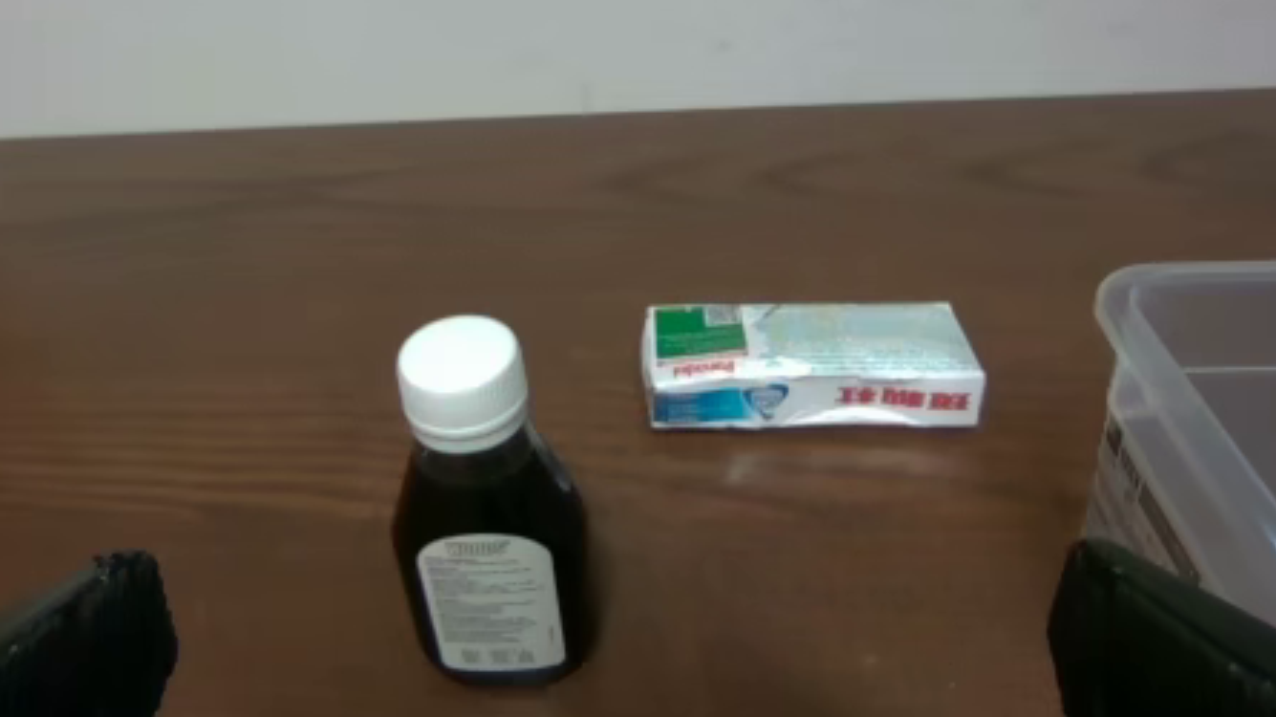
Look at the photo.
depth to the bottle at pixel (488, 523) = 232 mm
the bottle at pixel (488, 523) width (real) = 47 mm
